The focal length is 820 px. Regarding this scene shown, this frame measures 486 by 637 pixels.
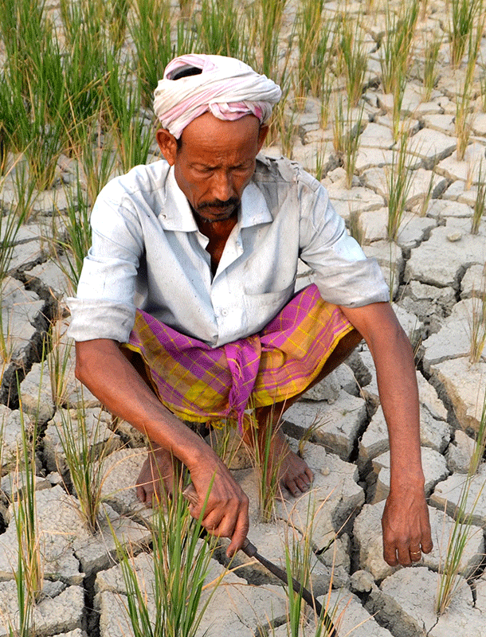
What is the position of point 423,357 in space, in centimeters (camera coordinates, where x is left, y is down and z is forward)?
(-65, 14, 298)

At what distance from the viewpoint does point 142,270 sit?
229 centimetres

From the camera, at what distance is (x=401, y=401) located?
6.71 ft

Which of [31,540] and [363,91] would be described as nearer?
[31,540]

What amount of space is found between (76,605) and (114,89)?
2.30m

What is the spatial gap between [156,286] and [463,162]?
2.33 m

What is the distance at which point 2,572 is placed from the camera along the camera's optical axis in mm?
2096

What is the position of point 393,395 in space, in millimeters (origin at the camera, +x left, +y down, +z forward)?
(-375, 192, 2057)

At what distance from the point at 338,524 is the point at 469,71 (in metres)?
2.91

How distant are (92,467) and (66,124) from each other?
76.7 inches

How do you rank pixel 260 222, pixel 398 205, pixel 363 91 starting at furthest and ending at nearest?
1. pixel 363 91
2. pixel 398 205
3. pixel 260 222

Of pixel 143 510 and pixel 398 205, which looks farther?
pixel 398 205

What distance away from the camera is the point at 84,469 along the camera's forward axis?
214cm

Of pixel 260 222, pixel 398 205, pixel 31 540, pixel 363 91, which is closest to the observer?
pixel 31 540

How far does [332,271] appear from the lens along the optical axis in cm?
217

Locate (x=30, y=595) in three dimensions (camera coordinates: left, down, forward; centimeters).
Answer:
(51, 67, 199)

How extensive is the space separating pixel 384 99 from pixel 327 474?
2752 millimetres

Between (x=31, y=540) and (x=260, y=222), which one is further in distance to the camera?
(x=260, y=222)

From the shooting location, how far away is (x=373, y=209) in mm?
3748

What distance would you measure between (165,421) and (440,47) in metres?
3.96

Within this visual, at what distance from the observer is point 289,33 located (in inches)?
205

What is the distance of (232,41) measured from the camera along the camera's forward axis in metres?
4.27

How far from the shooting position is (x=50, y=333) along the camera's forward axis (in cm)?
290
